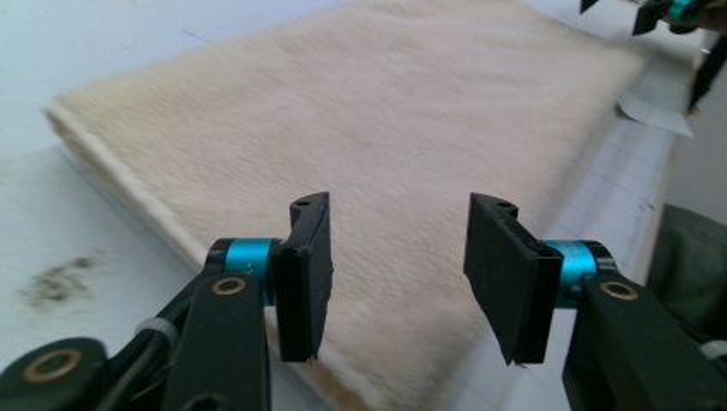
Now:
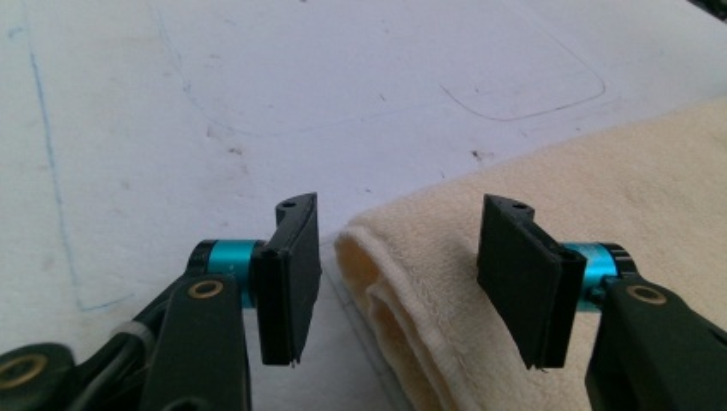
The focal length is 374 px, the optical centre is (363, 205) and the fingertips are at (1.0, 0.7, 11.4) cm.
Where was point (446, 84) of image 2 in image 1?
[189, 28]
